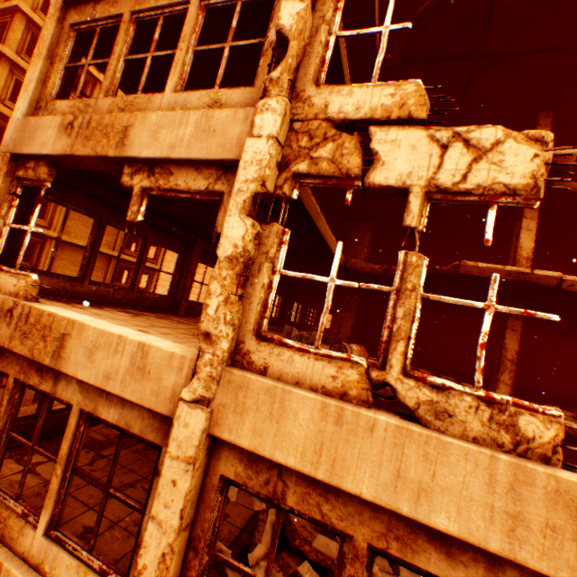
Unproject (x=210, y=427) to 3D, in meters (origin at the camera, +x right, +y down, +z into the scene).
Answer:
(-0.80, 1.42, 2.95)

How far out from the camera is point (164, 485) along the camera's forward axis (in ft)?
9.59

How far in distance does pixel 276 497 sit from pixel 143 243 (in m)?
7.19

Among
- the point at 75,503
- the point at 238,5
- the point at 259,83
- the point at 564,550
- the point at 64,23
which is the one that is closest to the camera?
the point at 564,550

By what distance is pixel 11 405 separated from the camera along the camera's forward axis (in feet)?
13.7

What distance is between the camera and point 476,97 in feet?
29.7

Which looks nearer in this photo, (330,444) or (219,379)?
(330,444)

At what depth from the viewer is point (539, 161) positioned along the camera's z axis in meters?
2.56

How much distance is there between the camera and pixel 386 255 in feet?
56.7

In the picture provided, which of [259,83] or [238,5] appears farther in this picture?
[238,5]

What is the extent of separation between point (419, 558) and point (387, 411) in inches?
43.3

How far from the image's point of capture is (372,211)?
11.7 m

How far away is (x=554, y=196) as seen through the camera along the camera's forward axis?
26.5 ft

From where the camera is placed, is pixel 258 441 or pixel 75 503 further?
pixel 75 503

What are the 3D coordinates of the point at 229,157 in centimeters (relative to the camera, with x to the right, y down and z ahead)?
(-71, -157, 345)

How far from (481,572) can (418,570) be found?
1.52ft

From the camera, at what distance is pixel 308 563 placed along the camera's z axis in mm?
4590

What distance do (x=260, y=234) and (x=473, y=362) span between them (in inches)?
630

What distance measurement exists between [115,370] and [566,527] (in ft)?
14.1

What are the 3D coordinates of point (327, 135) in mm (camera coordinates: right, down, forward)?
(441, -1718, 3244)

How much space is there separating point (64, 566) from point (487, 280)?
9159 mm

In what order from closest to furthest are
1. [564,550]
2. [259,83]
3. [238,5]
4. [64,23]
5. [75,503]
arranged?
[564,550] < [259,83] < [238,5] < [75,503] < [64,23]

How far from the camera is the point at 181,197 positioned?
3.88 metres
